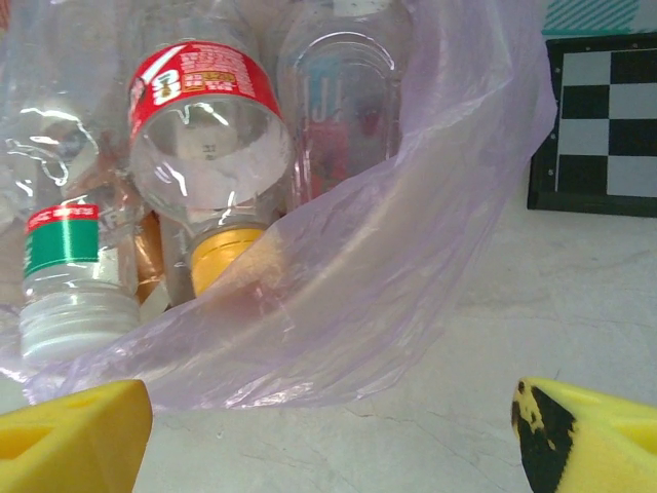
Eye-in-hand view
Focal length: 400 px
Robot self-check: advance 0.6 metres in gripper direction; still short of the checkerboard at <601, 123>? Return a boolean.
False
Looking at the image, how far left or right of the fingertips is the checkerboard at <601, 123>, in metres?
0.259 metres to the right to line up with the checkerboard at <601, 123>.
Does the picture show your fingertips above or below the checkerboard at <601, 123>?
In the picture, the fingertips are below the checkerboard at <601, 123>.
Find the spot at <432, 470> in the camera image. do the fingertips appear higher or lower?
The fingertips are higher in the camera image.
